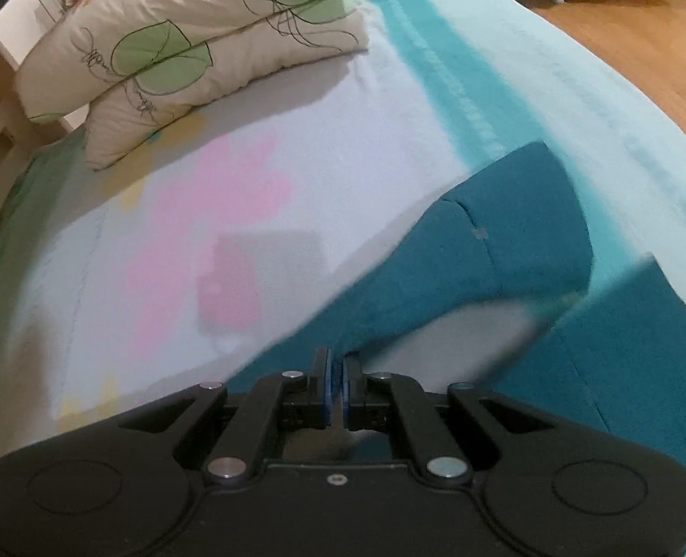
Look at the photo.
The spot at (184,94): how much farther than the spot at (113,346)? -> about 13.3 centimetres
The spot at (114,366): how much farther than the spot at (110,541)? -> about 30.5 centimetres
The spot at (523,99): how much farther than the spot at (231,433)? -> about 27.1 centimetres
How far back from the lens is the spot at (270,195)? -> about 38.1 centimetres
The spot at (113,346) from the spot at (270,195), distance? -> about 24.0 centimetres
